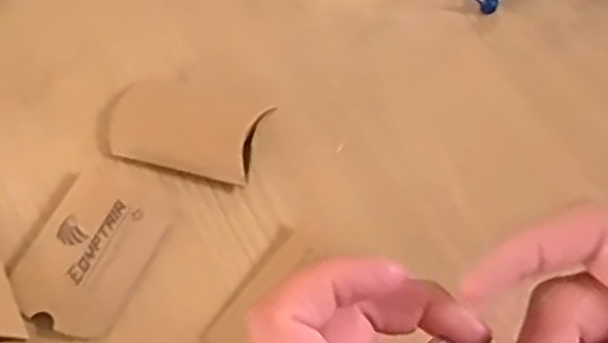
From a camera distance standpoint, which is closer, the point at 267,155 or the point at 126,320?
the point at 126,320

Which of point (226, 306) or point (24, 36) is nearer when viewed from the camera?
point (226, 306)

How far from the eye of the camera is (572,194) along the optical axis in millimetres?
434

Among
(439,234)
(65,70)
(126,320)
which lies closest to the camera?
(126,320)

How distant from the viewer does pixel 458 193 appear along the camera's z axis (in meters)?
0.43

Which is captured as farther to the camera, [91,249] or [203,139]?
[203,139]

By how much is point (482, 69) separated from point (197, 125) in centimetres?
17.9

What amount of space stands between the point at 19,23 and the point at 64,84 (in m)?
0.06

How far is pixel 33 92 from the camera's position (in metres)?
0.45

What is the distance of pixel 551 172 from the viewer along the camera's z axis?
1.443 ft

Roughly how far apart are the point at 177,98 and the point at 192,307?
0.13m

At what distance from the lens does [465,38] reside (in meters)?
0.48

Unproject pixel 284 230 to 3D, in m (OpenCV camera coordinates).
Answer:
(-0.011, 0.032, 0.412)

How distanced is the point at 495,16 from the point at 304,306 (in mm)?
327

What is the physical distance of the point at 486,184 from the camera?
43.3cm

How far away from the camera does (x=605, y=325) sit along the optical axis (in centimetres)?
23.8

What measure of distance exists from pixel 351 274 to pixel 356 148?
0.691 ft

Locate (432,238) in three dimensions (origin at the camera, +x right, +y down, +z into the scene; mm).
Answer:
(69, 36, 413)

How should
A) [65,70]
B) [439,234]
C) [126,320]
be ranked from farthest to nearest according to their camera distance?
[65,70], [439,234], [126,320]

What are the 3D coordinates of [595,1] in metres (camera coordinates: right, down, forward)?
(0.191, -0.112, 0.505)

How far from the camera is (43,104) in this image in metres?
0.45

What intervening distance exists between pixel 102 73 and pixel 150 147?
0.07 meters

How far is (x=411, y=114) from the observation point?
0.45 meters
